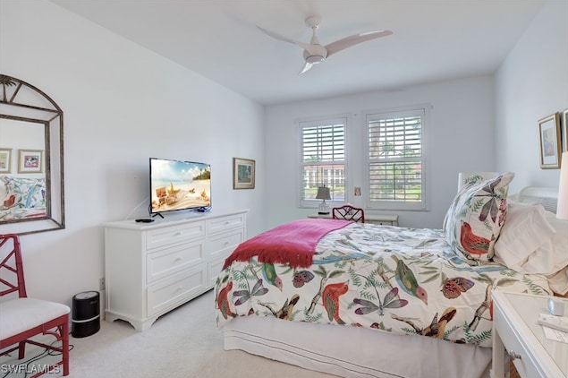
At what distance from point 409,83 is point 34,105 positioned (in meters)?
4.26

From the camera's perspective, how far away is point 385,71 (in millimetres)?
3640

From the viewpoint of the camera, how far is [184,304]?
2891 millimetres

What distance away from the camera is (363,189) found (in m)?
4.57

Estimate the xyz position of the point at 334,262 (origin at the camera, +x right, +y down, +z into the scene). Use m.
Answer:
(0.32, 0.47, 1.84)

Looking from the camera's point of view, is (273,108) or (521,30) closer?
(521,30)

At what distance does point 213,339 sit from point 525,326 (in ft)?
6.52

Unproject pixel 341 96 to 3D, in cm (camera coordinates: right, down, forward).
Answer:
(94, -151, 468)

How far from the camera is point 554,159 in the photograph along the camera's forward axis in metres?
2.16

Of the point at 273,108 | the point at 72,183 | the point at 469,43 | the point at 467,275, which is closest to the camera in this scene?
the point at 467,275

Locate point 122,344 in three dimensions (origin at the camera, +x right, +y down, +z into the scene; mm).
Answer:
(-1234, 1183, 2184)

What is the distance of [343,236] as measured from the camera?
2.35 m

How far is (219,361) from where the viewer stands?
6.45 feet

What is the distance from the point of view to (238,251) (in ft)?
6.93

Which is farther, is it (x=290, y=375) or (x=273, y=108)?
(x=273, y=108)

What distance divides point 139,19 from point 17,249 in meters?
2.02

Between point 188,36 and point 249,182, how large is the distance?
247cm

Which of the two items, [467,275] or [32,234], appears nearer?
[467,275]

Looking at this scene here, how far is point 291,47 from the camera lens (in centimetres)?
293

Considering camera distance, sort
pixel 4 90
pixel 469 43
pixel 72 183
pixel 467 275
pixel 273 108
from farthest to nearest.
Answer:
pixel 273 108 > pixel 469 43 > pixel 72 183 > pixel 4 90 > pixel 467 275

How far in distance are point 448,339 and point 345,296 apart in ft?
1.89

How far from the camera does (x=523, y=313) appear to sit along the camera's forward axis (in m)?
1.16

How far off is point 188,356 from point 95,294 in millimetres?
990
